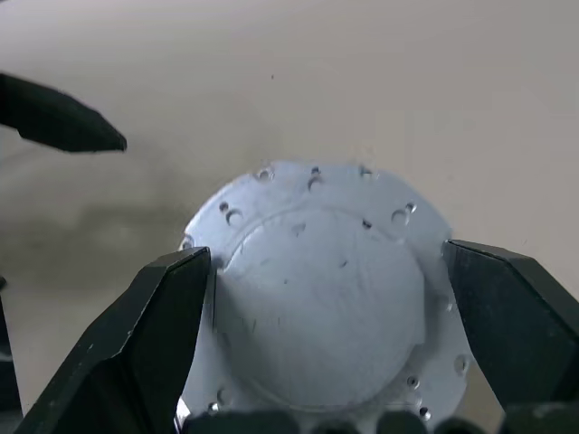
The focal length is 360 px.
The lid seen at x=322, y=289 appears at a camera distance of 93 mm.
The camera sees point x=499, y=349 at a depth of 74 mm.
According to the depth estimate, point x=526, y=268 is 73 mm from the camera.
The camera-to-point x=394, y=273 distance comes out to 94 mm.
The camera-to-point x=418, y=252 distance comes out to 98 mm.
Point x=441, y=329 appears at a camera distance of 91 mm.
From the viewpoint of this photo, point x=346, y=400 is 85 mm away.
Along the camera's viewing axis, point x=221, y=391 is 90 mm out.
